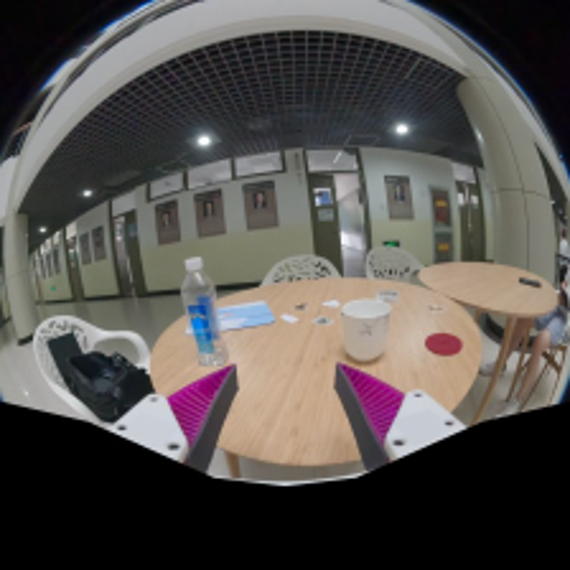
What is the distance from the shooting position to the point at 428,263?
14.400 ft

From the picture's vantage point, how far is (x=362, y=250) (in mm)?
4368

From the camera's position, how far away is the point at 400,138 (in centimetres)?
302.1

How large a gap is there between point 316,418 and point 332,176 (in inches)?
174.97

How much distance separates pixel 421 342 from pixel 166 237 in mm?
4793

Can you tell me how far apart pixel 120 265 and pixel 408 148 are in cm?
701.4

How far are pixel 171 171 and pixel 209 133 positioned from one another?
161.8 cm

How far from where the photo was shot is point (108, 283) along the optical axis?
4.296 meters

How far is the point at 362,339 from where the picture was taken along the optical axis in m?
0.381

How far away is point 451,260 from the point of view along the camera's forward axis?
4.371 meters

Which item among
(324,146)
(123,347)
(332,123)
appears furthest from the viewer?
(324,146)

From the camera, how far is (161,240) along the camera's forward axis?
4.158 metres

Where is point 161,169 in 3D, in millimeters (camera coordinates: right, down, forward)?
(-2317, -2150, 3274)

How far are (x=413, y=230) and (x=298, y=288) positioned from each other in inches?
173.21

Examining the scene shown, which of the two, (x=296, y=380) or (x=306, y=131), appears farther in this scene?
(x=306, y=131)

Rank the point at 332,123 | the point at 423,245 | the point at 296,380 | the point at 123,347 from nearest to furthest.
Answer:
the point at 296,380 < the point at 123,347 < the point at 332,123 < the point at 423,245

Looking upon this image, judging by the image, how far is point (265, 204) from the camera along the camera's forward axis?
13.313ft

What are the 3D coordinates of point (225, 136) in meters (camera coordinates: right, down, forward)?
(-0.892, -2.192, 2.676)

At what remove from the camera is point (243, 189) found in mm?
3972

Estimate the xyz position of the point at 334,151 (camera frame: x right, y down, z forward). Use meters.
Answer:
(0.988, -2.668, 3.833)

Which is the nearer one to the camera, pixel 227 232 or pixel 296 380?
pixel 296 380

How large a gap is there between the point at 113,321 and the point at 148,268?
160.3 centimetres

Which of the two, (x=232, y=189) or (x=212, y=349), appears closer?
(x=212, y=349)
